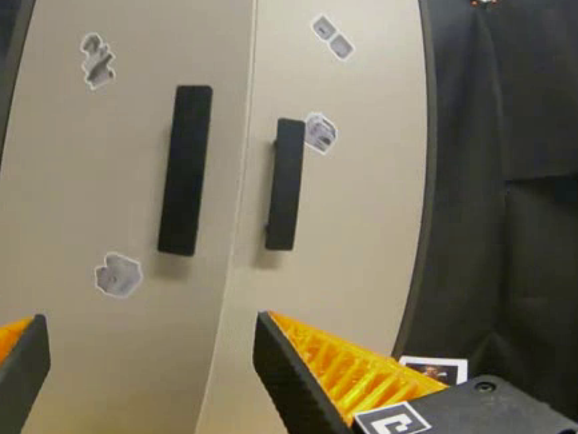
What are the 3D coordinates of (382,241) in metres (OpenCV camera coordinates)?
(0.103, 0.033, 0.464)

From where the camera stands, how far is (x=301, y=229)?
0.419 m

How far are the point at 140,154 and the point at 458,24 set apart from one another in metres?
1.210

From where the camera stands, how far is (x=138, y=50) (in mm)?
331

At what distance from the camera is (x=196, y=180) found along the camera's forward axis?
33.5cm

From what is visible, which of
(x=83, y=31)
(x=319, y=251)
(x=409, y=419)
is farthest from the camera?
(x=319, y=251)

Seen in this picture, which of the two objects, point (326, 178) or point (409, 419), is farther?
point (326, 178)

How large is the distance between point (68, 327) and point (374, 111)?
397 mm

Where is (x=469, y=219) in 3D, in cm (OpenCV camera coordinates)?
(53.9, 3.4, 119.7)

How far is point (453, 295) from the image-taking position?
1.214m

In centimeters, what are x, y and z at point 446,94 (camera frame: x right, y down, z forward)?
(47.8, -36.9, 114.5)

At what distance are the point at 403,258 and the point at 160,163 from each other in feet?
0.970

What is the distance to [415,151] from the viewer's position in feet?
1.553

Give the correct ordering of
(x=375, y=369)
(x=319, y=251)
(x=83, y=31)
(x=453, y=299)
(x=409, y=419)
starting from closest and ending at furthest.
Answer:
1. (x=409, y=419)
2. (x=375, y=369)
3. (x=83, y=31)
4. (x=319, y=251)
5. (x=453, y=299)

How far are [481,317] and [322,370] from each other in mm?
1345

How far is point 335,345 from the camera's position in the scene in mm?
140

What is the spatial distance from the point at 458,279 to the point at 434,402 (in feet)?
4.031

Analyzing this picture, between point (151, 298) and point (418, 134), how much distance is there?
346mm

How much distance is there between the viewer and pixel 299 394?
0.388 feet

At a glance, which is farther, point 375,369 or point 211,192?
point 211,192

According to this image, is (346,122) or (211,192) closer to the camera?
(211,192)

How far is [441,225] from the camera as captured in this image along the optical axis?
1.167m

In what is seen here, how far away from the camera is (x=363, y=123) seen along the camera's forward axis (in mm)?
441
